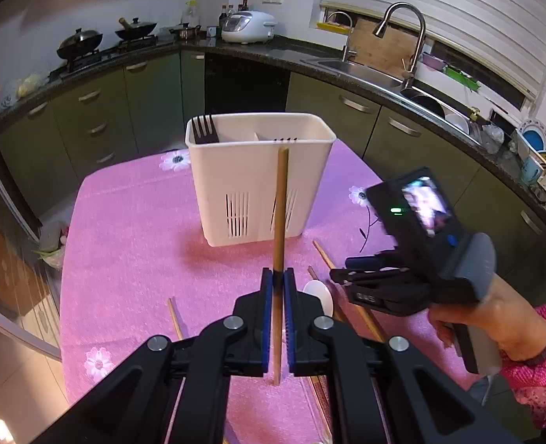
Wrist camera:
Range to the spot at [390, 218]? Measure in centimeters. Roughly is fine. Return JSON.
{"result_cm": 16}
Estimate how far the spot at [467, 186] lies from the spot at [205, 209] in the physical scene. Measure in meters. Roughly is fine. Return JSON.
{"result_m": 0.83}
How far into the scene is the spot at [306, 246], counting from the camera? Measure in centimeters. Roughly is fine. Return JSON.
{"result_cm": 33}
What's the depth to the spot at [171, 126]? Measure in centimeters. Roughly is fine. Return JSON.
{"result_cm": 156}
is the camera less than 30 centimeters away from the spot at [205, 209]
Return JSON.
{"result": true}
